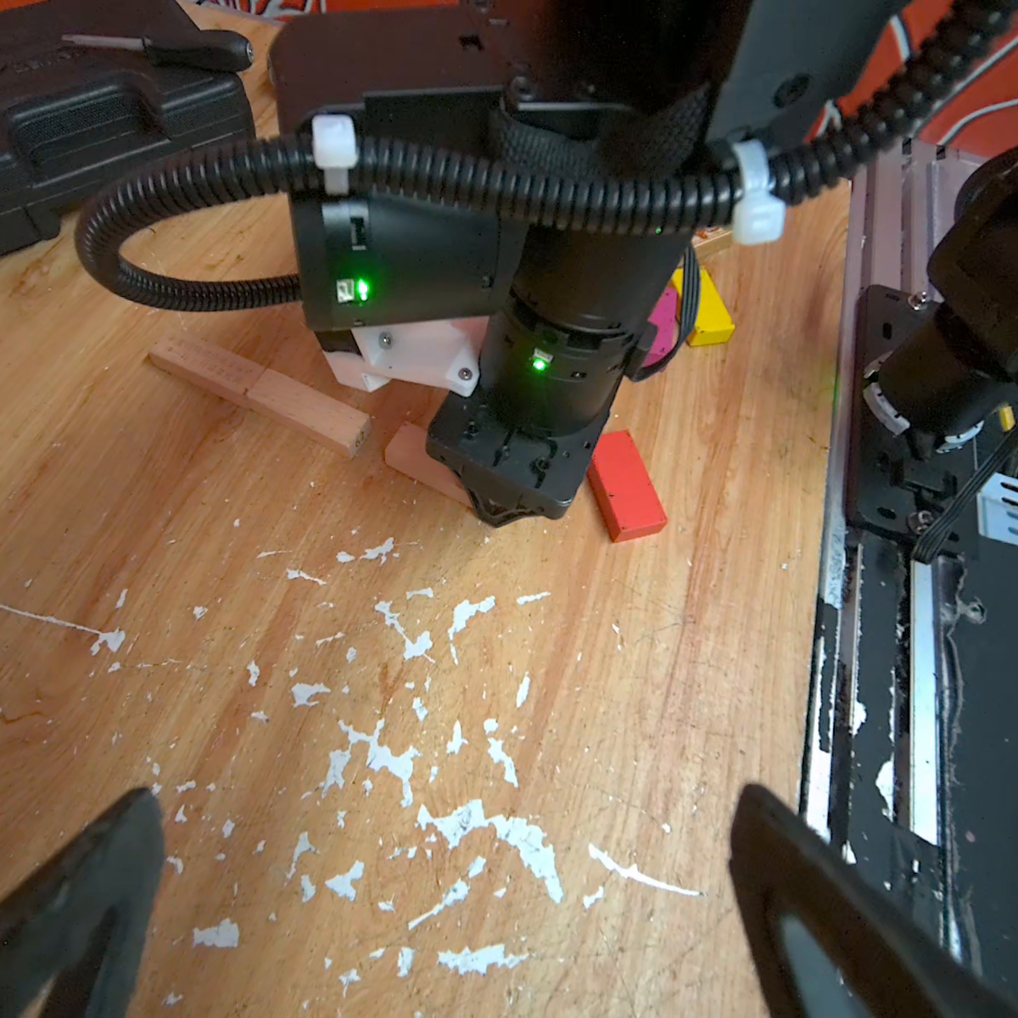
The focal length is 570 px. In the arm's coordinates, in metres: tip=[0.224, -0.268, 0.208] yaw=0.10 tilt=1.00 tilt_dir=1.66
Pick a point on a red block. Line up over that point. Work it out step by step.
Red block: pixel (627, 486)
Where the gripper would land: (441, 838)
Error right in the picture ≈ 0.108 m
Error up in the picture ≈ 0.168 m
Picture right, in the arm's axes = (cos(yaw), sin(yaw)) = (cos(0.10), sin(0.10)) = (0.995, 0.100)
Picture up, in the arm's axes = (-sin(yaw), cos(yaw)) = (-0.100, 0.995)
Move = error right × picture right + error up × picture up = 0.108 × (0.995, 0.100) + 0.168 × (-0.100, 0.995) = (0.091, 0.178) m
New position = tip + move = (0.224, -0.268) + (0.091, 0.178) = (0.315, -0.090) m
Distance to move = √(0.091² + 0.178²) = 0.200 m
Lined up before moving (within 0.02 m)? 0.200 ≥ 0.02, so no
